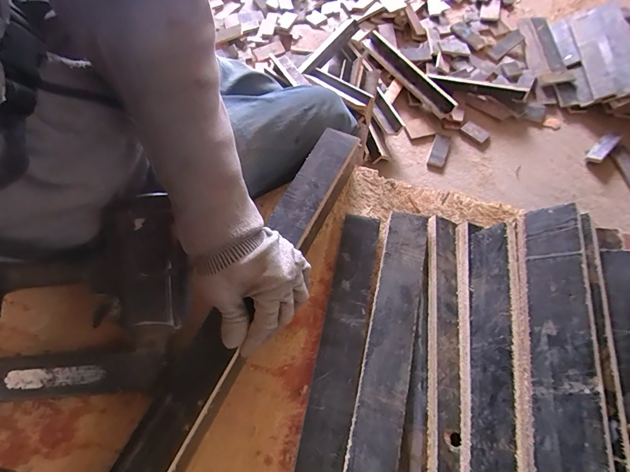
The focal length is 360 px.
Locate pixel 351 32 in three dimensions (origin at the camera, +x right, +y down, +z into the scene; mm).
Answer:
(148, -859, 1525)

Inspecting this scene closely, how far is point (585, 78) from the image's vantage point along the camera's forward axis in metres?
1.371

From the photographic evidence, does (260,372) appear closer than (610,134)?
Yes

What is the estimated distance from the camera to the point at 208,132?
327 mm

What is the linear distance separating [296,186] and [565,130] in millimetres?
1371

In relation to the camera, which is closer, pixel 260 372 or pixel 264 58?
pixel 260 372

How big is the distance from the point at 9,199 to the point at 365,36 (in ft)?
5.255

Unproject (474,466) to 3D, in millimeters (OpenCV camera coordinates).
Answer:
(142, 206, 331)

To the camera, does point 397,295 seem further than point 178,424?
Yes

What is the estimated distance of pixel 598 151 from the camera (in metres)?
1.306

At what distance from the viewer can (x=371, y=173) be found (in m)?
0.556

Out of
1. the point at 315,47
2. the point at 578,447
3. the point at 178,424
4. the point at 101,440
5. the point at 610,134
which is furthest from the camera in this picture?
the point at 315,47

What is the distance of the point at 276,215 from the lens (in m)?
0.443

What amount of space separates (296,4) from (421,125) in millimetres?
862

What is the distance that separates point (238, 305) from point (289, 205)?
0.148 m

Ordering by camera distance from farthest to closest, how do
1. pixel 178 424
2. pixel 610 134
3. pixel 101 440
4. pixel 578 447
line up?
pixel 610 134, pixel 101 440, pixel 178 424, pixel 578 447

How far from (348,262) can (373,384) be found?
15.1 cm

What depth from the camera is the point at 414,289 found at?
0.441 meters

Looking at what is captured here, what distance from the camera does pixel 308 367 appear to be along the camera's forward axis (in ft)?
1.387

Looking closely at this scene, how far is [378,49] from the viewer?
1.530 m

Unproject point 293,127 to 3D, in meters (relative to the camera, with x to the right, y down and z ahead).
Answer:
(-0.032, -0.154, 0.507)

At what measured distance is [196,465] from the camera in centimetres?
37.0

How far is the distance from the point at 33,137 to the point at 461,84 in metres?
1.567
